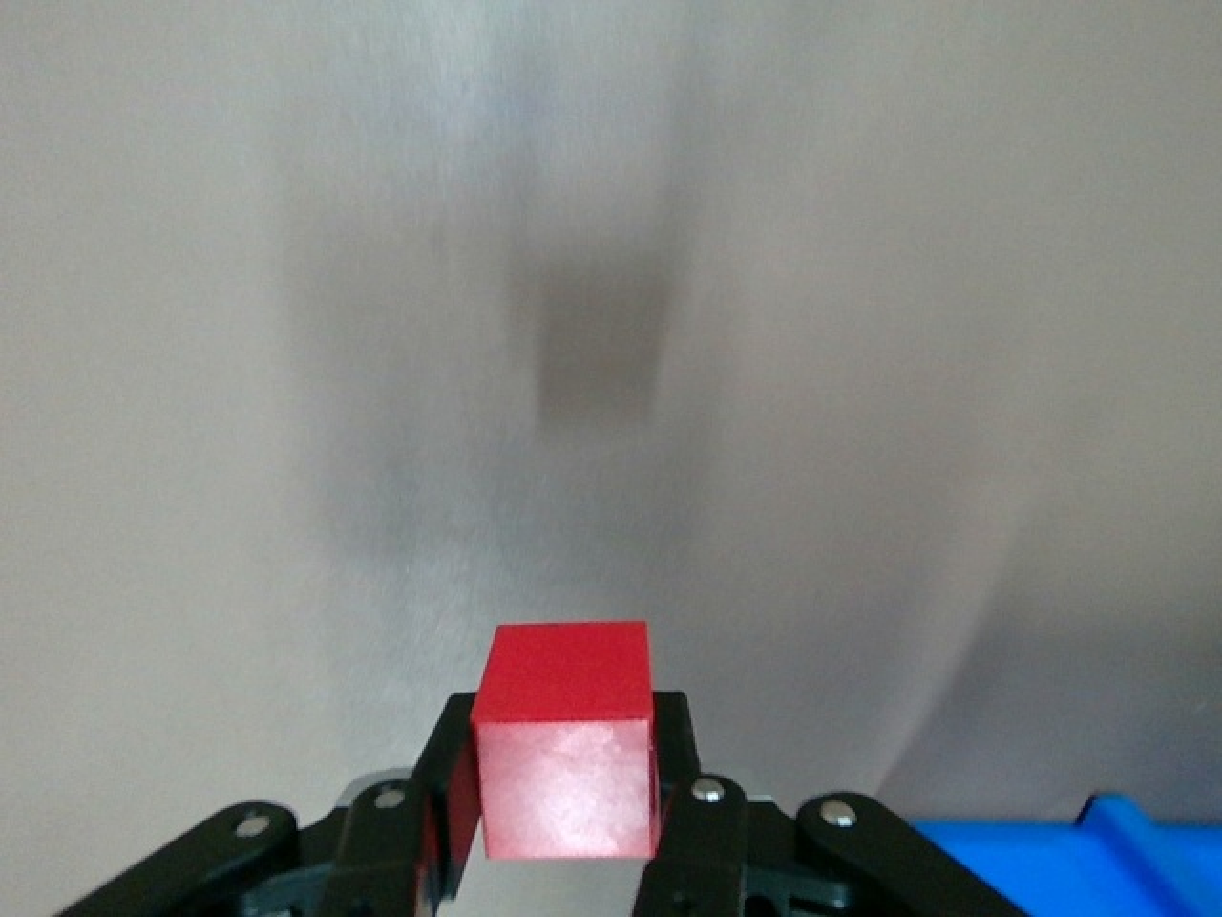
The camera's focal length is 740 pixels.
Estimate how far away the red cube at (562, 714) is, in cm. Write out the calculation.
Actual size ~ 4.7 cm
Edges: (559, 623), (568, 856)
Size in pixels = sqrt((568 - 559)**2 + (856 - 623)**2) = 233 px
Distance = focal length * actual size / size in pixels = 740 * 4.7 / 233 = 14.9 cm
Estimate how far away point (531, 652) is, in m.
0.16
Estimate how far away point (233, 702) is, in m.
0.26
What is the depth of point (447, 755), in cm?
13.2
